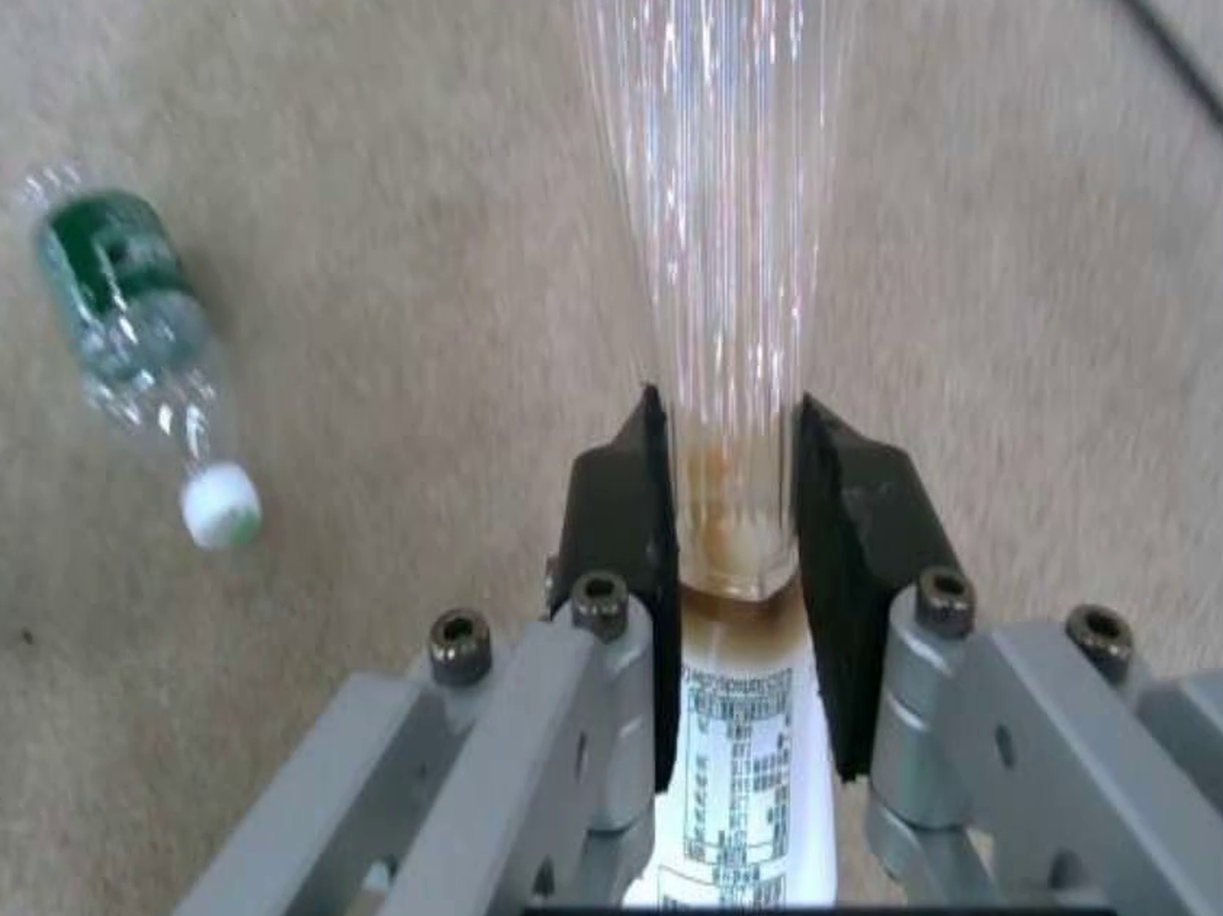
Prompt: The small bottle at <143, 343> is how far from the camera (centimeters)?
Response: ~35.9cm.

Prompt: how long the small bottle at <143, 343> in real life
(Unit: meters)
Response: ~0.222m.

